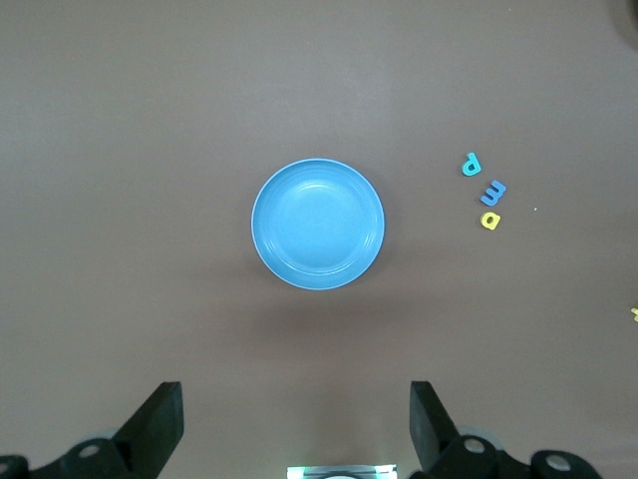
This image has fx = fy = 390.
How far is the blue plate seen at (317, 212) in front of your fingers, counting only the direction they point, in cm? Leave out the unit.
43.6
